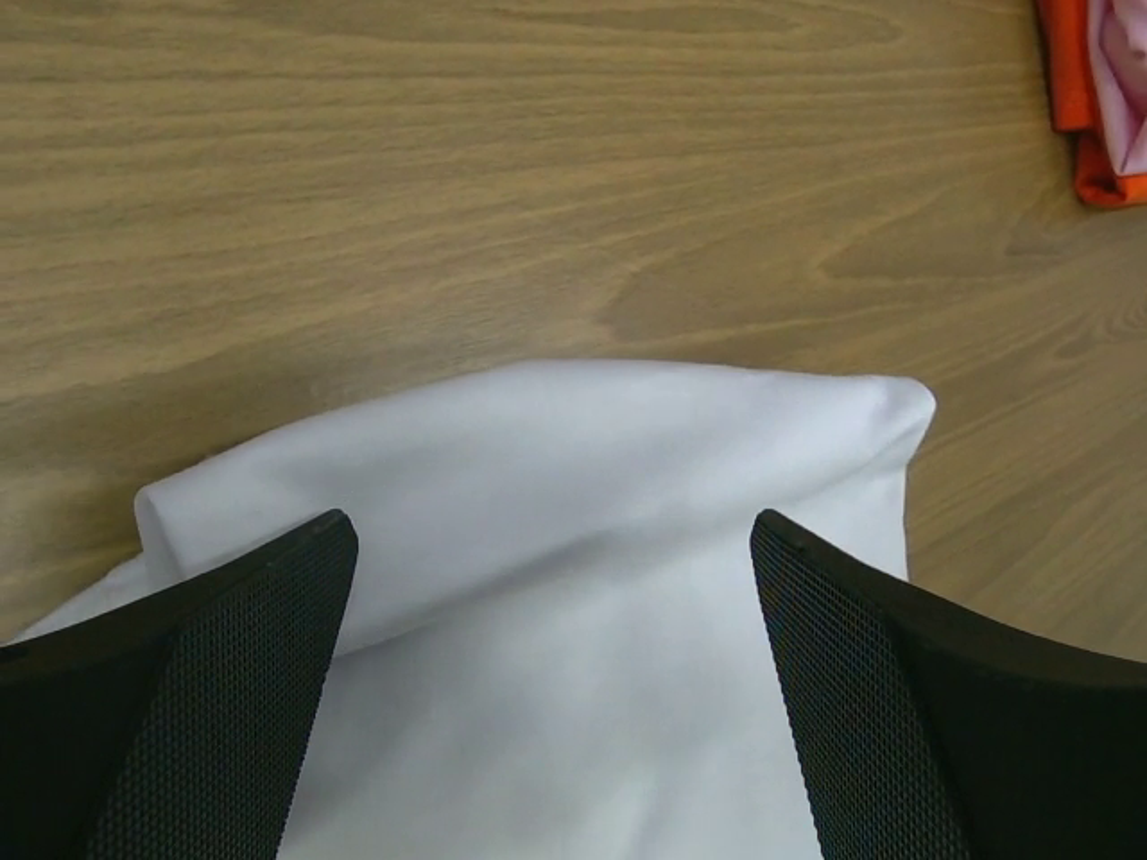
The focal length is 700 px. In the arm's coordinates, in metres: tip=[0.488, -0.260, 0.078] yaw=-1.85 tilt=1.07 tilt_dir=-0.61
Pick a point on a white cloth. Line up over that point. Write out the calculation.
White cloth: at (551, 681)
Where the gripper would land: (511, 525)
Offset right in the image: about 0.018 m
Offset up in the image: about -0.042 m
Image right, in the arm's axes = (cos(yaw), sin(yaw)) = (cos(-1.85), sin(-1.85)) = (-0.276, -0.961)
Image up, in the arm's axes = (-sin(yaw), cos(yaw)) = (0.961, -0.276)
Move = offset right * image right + offset up * image up = 0.018 * (-0.276, -0.961) + (-0.042) * (0.961, -0.276) = (-0.045, -0.006) m
Target = tip + move = (0.488, -0.260) + (-0.045, -0.006) = (0.443, -0.266) m
Length of the move = sqrt((-0.045)^2 + (-0.006)^2) = 0.045 m
Lined up already (within 0.02 m)? 0.045 >= 0.02, so no
